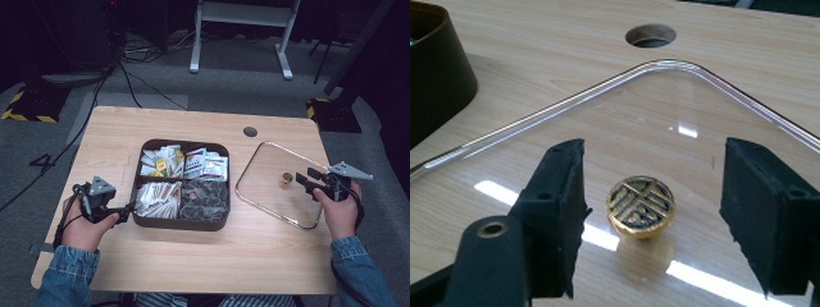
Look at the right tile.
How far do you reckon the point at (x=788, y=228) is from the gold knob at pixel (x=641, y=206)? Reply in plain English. Best guess: 9.7 cm.
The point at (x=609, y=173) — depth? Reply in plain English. It's about 21.9 cm away.
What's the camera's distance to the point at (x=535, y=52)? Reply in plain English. About 33.7 cm.
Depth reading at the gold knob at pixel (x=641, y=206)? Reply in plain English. That's 16.5 cm.
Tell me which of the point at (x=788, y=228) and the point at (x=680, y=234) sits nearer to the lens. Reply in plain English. The point at (x=788, y=228) is nearer the lens.
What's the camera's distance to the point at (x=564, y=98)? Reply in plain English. Estimated at 27.9 cm.
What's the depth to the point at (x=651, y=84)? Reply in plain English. 28.1 cm.
